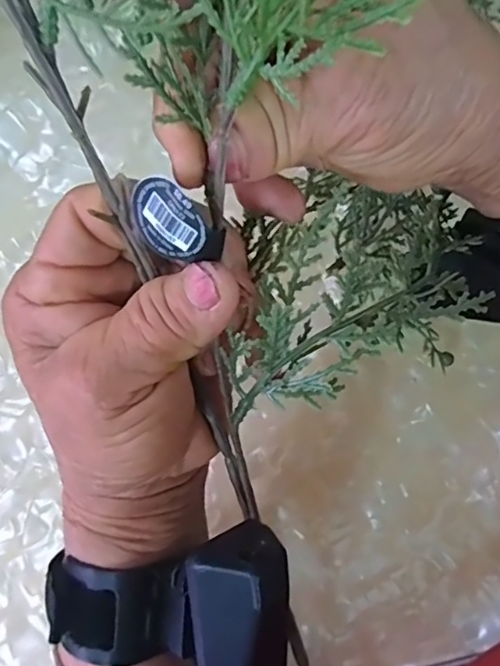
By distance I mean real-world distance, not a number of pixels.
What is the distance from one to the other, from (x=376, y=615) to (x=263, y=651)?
9.0cm

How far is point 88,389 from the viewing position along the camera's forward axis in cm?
16.6

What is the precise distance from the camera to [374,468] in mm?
276

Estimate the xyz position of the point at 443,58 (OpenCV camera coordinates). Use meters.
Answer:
(0.050, -0.070, 0.144)

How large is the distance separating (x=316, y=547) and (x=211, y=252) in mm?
171

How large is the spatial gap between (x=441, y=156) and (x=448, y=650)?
0.227 meters

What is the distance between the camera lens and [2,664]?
0.265m

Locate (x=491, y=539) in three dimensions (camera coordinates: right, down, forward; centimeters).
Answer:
(11.9, 10.2, 26.4)

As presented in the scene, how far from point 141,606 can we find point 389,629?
0.417ft

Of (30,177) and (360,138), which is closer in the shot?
(360,138)

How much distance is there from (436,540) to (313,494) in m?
0.065

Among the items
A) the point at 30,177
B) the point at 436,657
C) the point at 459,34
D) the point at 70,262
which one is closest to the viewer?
the point at 459,34

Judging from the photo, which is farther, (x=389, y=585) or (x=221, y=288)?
(x=389, y=585)

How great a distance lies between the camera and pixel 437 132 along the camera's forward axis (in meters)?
0.153

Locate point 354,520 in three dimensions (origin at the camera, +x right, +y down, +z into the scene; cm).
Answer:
(5.2, 9.4, 27.0)

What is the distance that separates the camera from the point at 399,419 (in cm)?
28.0

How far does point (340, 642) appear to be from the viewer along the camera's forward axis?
0.854 ft

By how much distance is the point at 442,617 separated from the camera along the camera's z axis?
0.259m

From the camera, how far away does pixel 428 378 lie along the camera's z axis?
0.283m

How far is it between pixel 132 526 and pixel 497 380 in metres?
0.192

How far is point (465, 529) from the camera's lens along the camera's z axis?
0.873ft

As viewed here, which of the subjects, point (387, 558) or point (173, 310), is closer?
point (173, 310)

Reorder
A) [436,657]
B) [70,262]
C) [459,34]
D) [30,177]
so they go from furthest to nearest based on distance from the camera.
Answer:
[30,177] > [436,657] > [70,262] > [459,34]
